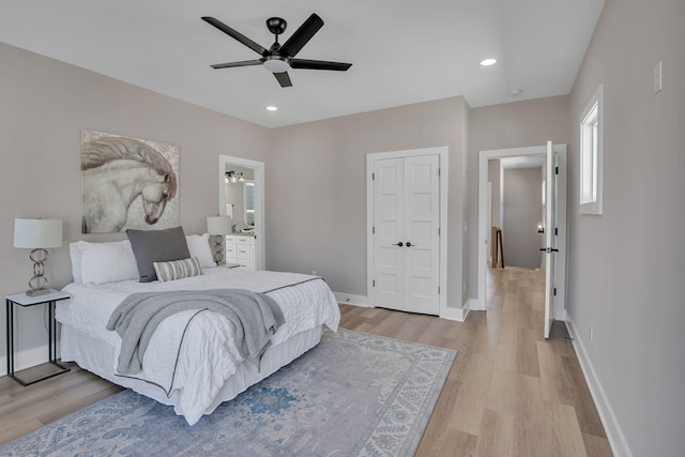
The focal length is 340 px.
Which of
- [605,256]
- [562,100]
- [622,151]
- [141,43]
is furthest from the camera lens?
[562,100]

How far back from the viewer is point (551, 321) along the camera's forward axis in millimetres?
3805

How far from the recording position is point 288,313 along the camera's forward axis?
2.75 m

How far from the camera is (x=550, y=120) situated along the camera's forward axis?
4.05 m

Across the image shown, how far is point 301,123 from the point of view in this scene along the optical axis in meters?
5.20

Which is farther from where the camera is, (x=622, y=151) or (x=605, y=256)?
(x=605, y=256)

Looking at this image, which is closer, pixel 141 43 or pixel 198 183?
pixel 141 43

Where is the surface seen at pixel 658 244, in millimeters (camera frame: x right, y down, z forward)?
(1267, 64, 1368)

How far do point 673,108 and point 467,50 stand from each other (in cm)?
201

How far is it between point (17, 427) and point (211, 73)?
312 cm

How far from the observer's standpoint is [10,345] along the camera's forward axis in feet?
9.16

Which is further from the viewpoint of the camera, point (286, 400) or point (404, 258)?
point (404, 258)

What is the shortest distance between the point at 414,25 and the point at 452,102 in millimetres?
1730

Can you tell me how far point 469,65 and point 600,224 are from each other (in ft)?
5.99

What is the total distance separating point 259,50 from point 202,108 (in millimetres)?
2374

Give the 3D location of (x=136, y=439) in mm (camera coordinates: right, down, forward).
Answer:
(-1188, 1216, 1970)

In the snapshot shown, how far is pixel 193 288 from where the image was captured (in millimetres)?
2893

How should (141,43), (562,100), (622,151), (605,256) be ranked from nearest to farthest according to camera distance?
1. (622,151)
2. (605,256)
3. (141,43)
4. (562,100)

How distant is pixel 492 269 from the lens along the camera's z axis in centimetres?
788

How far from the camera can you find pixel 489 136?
14.4ft

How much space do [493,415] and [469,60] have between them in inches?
114

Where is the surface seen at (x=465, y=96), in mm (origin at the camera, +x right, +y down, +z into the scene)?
(1452, -1560, 4047)

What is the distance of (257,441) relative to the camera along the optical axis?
6.41ft
